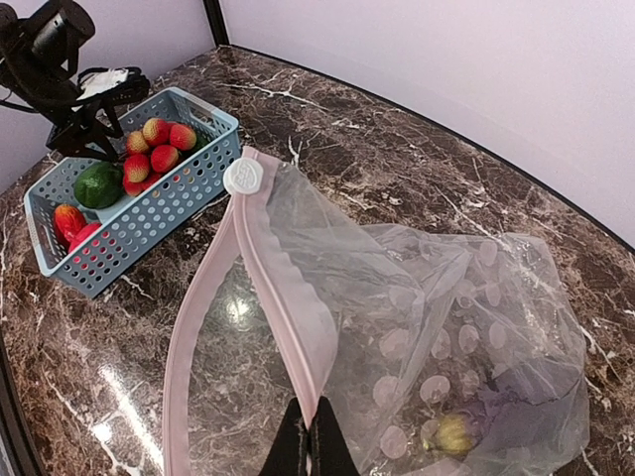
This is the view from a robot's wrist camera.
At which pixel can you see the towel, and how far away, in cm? I can't tell, because I don't see any towel.
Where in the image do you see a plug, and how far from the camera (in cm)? I'd need a view that shows the plug, and this one doesn't.
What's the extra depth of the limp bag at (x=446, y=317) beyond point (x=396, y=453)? I'd say 6.1 centimeters.
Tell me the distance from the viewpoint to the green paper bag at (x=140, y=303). I don't see any green paper bag in this image.
